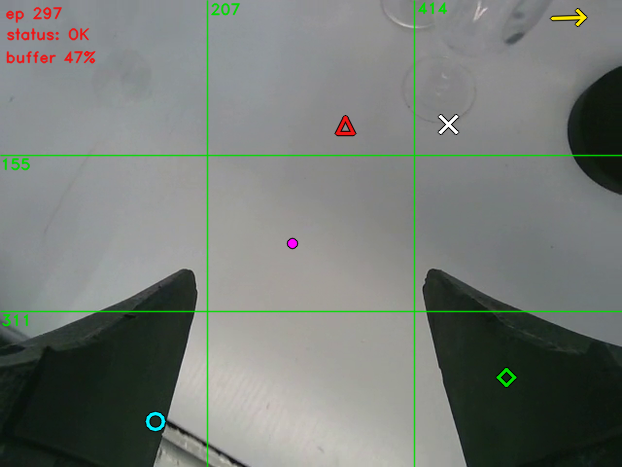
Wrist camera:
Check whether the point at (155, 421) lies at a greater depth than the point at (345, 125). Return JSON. {"answer": false}
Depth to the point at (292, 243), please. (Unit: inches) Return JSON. {"answer_in": 13.8}
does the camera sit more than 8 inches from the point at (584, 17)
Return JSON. {"answer": true}
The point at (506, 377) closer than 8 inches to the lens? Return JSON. {"answer": true}
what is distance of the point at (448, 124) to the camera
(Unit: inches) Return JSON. {"answer_in": 14.1}
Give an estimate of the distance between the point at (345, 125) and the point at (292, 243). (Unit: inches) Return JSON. {"answer_in": 4.9}
